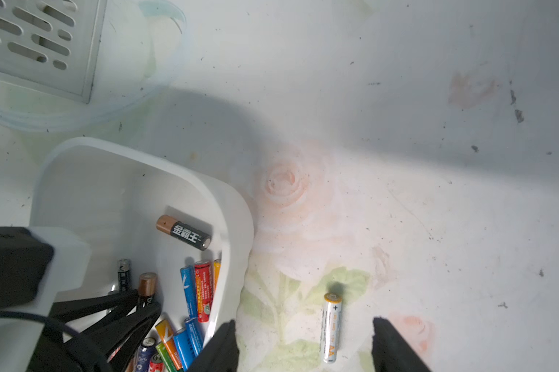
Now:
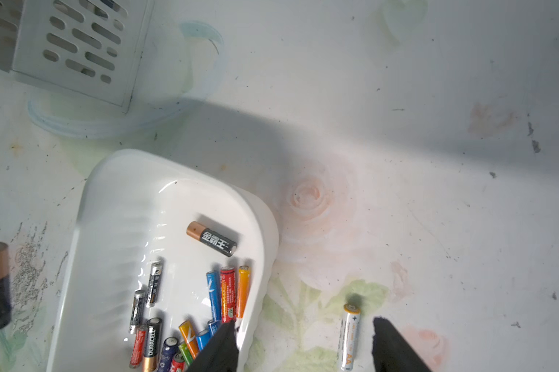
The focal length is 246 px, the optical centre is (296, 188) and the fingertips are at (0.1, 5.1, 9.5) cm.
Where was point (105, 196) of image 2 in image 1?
[62, 191]
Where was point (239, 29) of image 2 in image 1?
[202, 5]
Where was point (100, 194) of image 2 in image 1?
[56, 189]
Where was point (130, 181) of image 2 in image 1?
[89, 173]
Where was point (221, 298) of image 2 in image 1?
[196, 294]
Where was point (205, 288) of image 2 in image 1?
[180, 284]
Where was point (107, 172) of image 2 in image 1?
[61, 164]
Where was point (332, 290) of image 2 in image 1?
[312, 279]
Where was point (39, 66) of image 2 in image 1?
out of view
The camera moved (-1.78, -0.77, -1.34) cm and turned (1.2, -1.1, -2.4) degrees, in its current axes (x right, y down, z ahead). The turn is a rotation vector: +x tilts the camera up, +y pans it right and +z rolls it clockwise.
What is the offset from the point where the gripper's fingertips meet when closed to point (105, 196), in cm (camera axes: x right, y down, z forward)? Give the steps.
Same point in image 1: (62, 191)
Lens distortion: small
Corrected for the turn = (62, 191) rotated by (-1.2, 1.1, 2.4) degrees = (71, 187)
Shift in x = 71 - 105 = -34 px
Pixels from centre = 71 - 296 = -225 px
Depth = (focal length * move right - pixels from centre * move ahead) / shift = (246 * (-1.78) - (-225) * (-1.34)) / (-34) = (-437.88 - 301.5) / (-34) = -739.38 / (-34) = 21.7 cm
Right of the camera ≈ -17.0 cm
Down from the camera ≈ 0.6 cm
From the fingertips = (right, down, depth) - fingertips = (-17.0, 0.6, 21.7) - (0.1, 5.1, 9.5) = (-17.1, -4.5, 12.2) cm
Between the fingers? no
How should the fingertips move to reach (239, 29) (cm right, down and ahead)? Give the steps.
Same point in image 1: (202, 5)
Lens distortion: small
Corrected for the turn = (202, 5) rotated by (-1.2, 1.1, 2.4) degrees = (216, 11)
Shift in x = 216 - 239 = -23 px
Pixels from centre = 216 - 296 = -80 px
Depth = (focal length * move right - pixels from centre * move ahead) / shift = (246 * (-1.78) - (-80) * (-1.34)) / (-23) = (-437.88 - 107.2) / (-23) = -545.08 / (-23) = 23.7 cm
Right of the camera ≈ -5.6 cm
Down from the camera ≈ -14.4 cm
From the fingertips = (right, down, depth) - fingertips = (-5.6, -14.4, 23.7) - (0.1, 5.1, 9.5) = (-5.7, -19.5, 14.2) cm
Between the fingers? no
